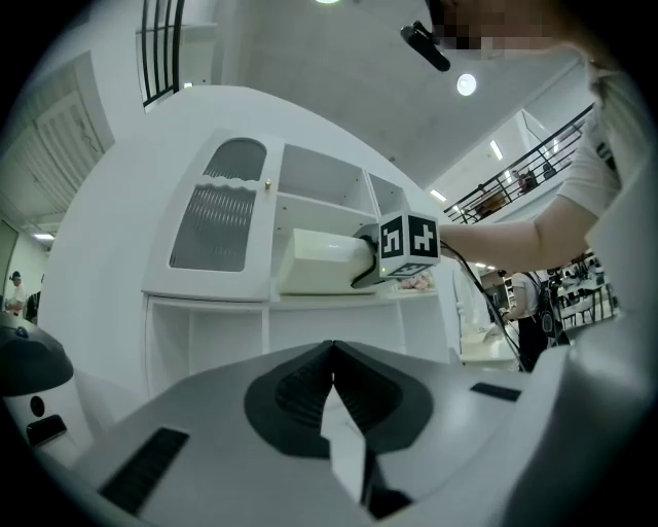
Depth of pixel [444, 185] from the viewer in centimetres? Answer: 450.4 cm.
Point to a marker cube, then give the depth in centimetres. Answer: [409, 239], 17.8 cm
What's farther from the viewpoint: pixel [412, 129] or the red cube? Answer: Not found.
